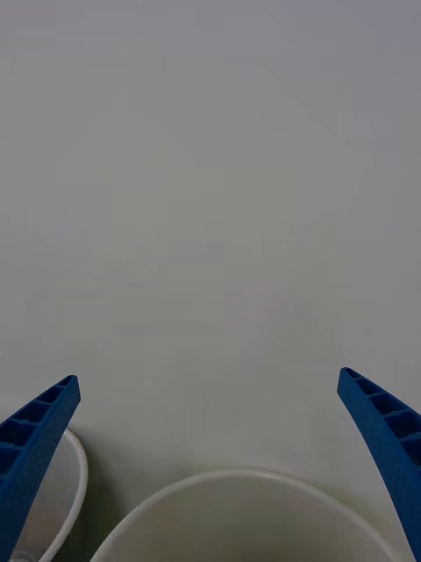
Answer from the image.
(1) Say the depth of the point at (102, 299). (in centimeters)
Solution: 30.9 centimeters
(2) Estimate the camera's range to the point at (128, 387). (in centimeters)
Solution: 30.9 centimeters
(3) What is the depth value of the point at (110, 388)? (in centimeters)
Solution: 31.6 centimeters
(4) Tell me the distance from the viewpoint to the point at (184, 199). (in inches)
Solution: 11.2 inches
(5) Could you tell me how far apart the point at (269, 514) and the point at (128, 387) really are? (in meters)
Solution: 0.155 meters
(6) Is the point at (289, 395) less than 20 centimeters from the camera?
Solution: no
